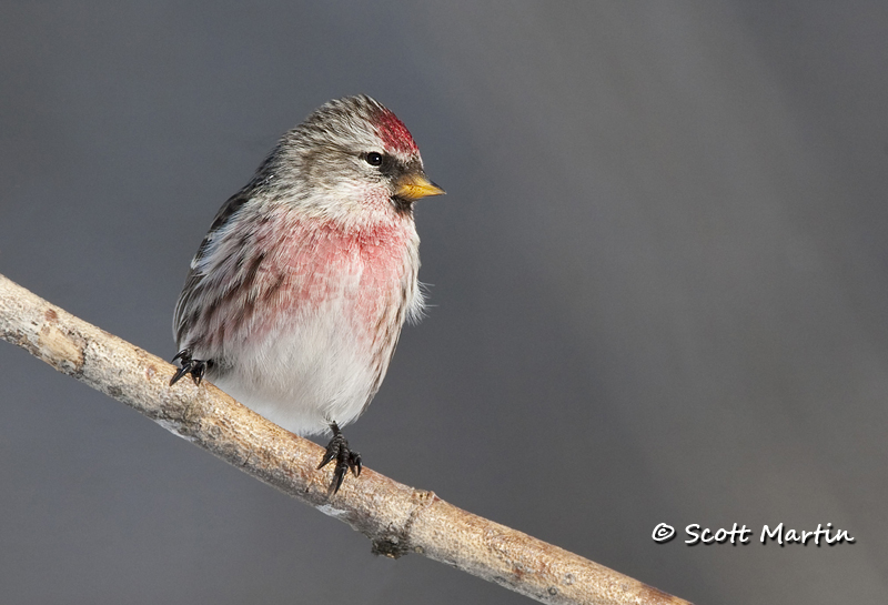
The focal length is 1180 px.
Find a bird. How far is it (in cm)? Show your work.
Position in the image: (310, 274)
Opposite edges: (266, 417), (370, 98)
Apparent size = sqrt((370 - 266)^2 + (417 - 98)^2) = 336 px
Real size: about 8.2 cm
Depth = focal length * real size / apparent size = 1180 * 8.2 / 336 = 28.8 cm
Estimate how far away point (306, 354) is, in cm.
28.6
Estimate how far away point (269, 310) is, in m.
0.28
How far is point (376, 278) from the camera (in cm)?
28.6
